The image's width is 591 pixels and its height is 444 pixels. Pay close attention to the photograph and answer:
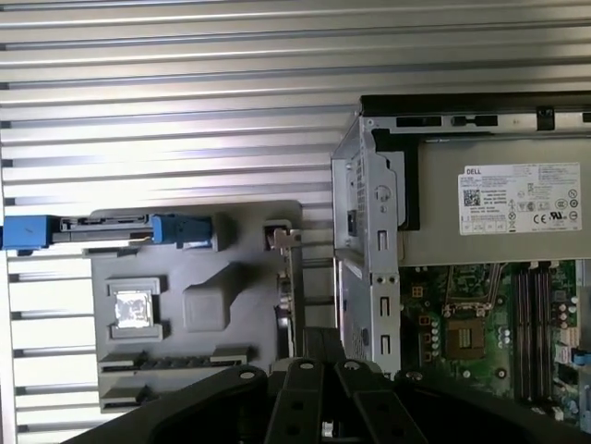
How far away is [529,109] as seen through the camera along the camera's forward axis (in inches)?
8.42

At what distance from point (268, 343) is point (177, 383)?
0.326 ft

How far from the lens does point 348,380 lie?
0.105 m

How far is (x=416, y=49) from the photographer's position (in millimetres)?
376

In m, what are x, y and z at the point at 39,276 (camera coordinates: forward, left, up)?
(0.377, 0.269, -0.052)

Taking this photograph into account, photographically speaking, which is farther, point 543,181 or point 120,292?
point 120,292

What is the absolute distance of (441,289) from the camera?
36.6 centimetres

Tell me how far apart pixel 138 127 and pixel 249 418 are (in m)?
0.348

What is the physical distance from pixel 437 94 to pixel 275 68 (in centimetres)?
21.2

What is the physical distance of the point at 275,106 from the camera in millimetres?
376

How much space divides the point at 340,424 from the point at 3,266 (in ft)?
1.370

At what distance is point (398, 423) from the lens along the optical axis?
0.080 meters

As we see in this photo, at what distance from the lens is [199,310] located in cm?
23.5

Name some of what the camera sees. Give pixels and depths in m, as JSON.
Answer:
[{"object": "gray tray", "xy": [242, 228], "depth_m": 0.371}]

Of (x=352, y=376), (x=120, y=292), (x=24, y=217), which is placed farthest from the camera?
(x=120, y=292)

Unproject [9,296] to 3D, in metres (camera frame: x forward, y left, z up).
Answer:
(0.378, 0.300, -0.073)

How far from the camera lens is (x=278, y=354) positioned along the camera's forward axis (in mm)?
309

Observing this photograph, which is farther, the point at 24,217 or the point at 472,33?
the point at 472,33
